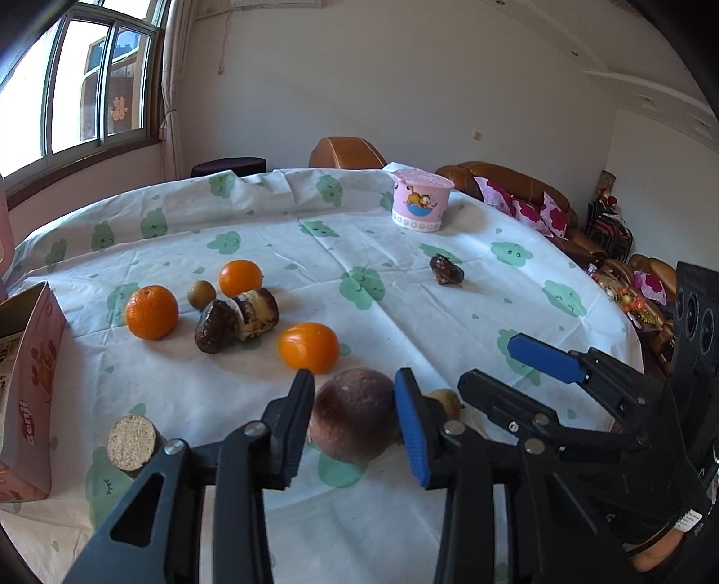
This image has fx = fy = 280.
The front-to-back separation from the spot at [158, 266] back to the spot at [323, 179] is 18cm.
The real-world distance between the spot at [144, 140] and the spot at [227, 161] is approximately 74cm.
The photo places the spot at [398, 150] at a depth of 230cm.
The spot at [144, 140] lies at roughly 131cm from the camera.
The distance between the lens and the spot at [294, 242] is 33cm.
